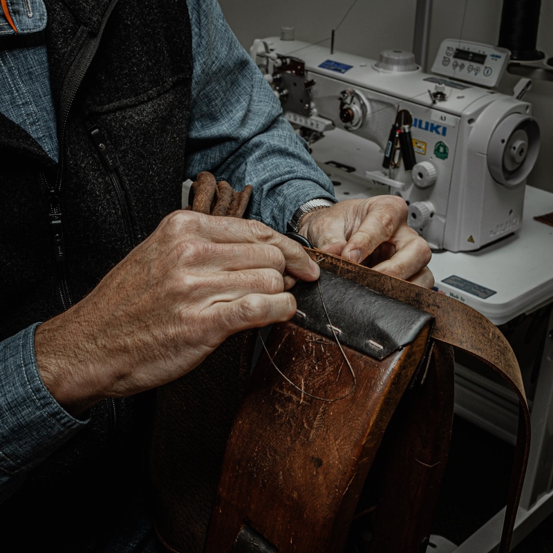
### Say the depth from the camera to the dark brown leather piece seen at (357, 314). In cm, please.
About 69.5 centimeters

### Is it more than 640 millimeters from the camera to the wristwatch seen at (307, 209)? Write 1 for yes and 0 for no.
1

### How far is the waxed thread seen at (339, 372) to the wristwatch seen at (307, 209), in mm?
About 231 millimeters

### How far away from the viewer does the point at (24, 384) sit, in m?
About 0.681 meters

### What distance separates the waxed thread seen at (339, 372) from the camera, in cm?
About 69.0 centimeters

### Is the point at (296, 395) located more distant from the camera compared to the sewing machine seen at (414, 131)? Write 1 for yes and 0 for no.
0

